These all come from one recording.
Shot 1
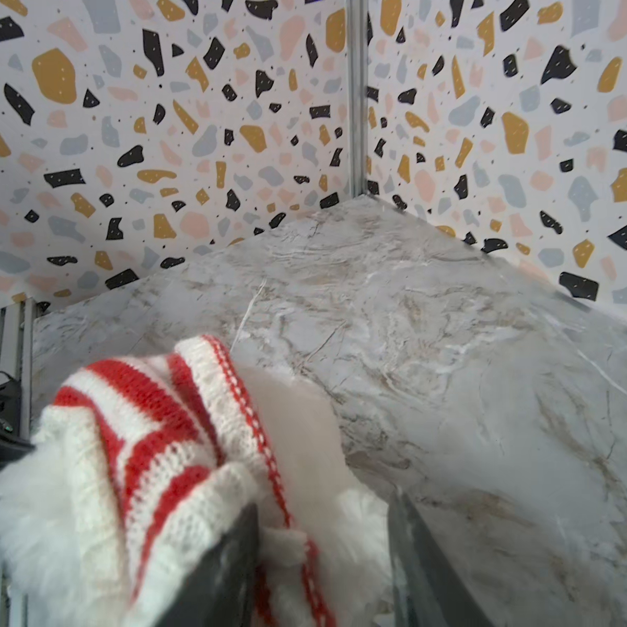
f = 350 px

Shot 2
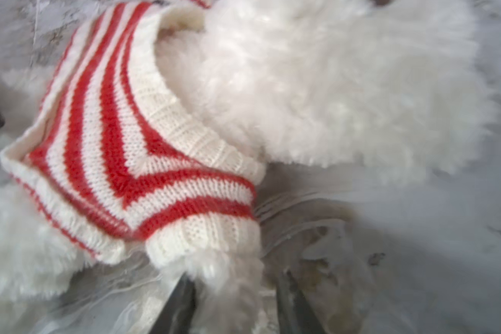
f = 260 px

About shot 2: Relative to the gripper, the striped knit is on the left.
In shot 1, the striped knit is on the left.
